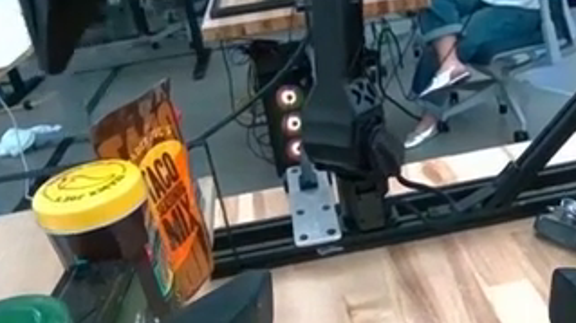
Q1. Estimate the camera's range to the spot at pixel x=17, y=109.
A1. approx. 431 cm

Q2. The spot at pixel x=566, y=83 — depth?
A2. approx. 273 cm

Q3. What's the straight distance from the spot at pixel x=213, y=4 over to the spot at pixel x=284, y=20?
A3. approx. 39 cm

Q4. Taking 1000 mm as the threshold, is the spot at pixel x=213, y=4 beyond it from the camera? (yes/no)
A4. yes

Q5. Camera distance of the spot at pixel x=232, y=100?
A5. approx. 377 cm

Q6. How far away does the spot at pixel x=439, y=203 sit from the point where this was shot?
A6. approx. 66 cm

